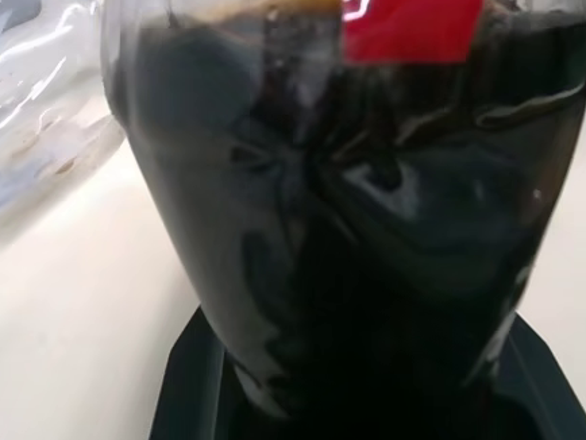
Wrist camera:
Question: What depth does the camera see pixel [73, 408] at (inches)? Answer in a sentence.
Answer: The distance between the lens and pixel [73, 408] is 5.4 inches.

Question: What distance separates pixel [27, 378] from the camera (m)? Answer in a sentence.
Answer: Measured from the camera, pixel [27, 378] is 0.142 meters away.

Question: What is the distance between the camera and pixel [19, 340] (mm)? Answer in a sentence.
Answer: Pixel [19, 340] appears at a camera distance of 151 millimeters.

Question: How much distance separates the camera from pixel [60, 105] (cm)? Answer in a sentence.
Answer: Seen from the camera, pixel [60, 105] lies at a depth of 18.5 centimeters.

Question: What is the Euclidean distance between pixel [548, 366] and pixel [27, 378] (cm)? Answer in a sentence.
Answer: The actual distance between pixel [548, 366] and pixel [27, 378] is close to 12.7 centimeters.

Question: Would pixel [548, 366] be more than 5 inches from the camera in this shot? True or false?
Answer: false

